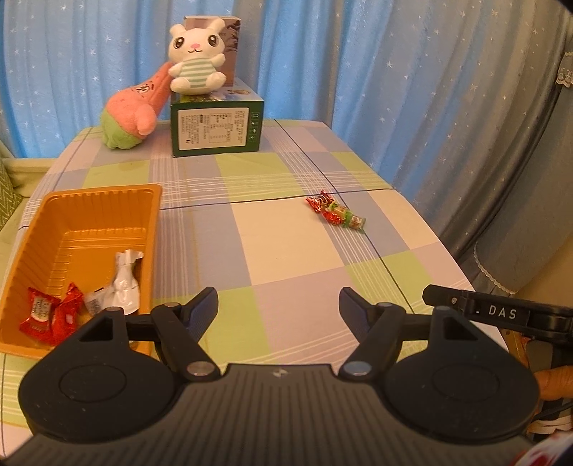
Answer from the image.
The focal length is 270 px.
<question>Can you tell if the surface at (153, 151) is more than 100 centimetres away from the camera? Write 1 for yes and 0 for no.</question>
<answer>0</answer>
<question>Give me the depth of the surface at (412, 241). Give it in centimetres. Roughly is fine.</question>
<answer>47 centimetres</answer>
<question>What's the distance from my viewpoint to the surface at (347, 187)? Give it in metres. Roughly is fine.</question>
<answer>0.57 metres</answer>
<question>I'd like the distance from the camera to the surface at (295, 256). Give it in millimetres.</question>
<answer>404 millimetres</answer>
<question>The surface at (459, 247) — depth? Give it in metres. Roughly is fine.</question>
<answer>1.27 metres</answer>
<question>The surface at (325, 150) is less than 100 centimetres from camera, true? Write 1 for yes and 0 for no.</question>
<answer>1</answer>
